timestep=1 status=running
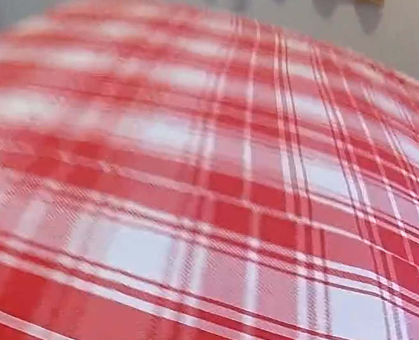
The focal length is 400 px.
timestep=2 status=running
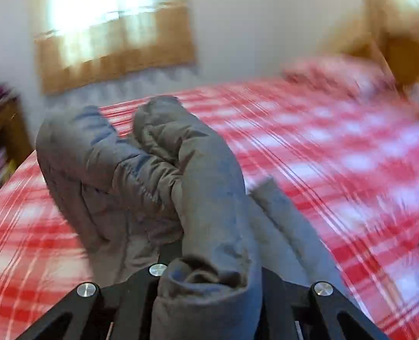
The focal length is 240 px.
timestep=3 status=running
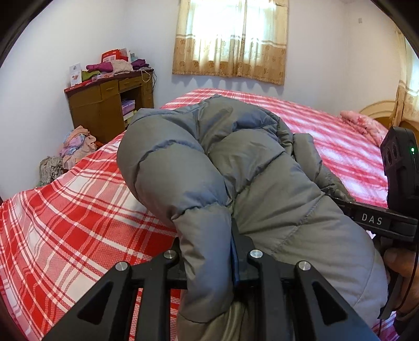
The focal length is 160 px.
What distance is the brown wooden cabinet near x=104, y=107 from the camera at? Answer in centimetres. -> Approximately 123.9 cm
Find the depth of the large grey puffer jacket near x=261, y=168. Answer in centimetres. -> Approximately 14.4 cm
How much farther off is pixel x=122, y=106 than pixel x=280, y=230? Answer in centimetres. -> Approximately 148.2 cm
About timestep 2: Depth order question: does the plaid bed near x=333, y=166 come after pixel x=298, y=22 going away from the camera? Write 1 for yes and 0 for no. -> 0
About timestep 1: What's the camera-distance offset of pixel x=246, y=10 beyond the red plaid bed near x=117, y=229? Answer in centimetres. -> Approximately 150.1 cm
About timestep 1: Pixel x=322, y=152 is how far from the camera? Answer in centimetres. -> Approximately 44.7 cm
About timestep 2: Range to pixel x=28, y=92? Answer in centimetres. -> Approximately 181.3 cm
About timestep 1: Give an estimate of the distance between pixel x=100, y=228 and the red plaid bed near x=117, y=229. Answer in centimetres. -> Approximately 1.3 cm
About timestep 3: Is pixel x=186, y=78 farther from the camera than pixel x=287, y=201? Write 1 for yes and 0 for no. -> 1
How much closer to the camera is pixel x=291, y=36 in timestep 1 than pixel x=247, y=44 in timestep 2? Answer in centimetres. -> 121.6 cm
